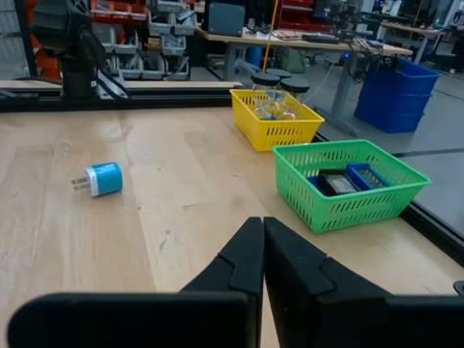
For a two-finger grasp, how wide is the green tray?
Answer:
Probably around 0.17 m.
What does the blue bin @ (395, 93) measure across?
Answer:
0.56 m
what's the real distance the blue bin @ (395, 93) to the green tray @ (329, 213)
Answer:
Around 2.80 m.
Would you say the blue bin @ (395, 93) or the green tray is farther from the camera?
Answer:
The blue bin is deeper.
